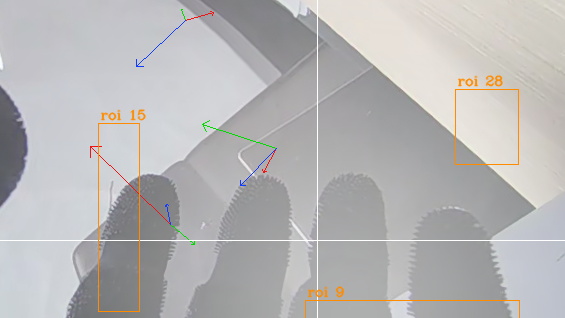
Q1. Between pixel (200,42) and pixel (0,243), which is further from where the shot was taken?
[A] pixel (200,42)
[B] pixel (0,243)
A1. [A]

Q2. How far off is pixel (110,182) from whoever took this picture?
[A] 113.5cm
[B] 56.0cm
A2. [B]

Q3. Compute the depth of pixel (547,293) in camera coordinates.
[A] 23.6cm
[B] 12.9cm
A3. [A]

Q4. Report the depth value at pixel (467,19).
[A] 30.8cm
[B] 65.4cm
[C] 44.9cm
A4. [A]

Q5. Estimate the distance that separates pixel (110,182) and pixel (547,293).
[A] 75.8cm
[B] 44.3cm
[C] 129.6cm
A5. [B]

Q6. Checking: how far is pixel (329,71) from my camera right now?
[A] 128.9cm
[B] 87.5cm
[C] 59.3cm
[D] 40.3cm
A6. [C]

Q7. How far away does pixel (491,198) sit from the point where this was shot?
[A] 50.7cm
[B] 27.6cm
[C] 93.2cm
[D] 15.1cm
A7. [A]

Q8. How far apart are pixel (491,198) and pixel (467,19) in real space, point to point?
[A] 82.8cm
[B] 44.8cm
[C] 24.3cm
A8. [C]

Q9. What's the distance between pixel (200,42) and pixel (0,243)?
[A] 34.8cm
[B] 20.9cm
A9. [A]

